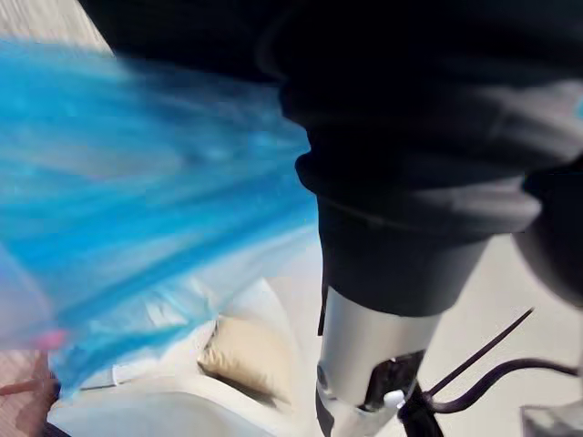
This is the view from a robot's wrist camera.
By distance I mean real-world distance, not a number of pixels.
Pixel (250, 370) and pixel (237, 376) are 4.2 cm apart.
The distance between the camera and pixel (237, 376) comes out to 83.8 cm.
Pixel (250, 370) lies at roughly 84.0 cm from the camera.
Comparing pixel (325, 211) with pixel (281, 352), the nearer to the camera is pixel (325, 211).
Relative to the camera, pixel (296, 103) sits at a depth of 12.6 cm.
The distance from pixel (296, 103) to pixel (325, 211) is 5.4 cm.
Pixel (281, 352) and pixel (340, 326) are 86.7 cm apart.
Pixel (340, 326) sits 13.7 cm from the camera.
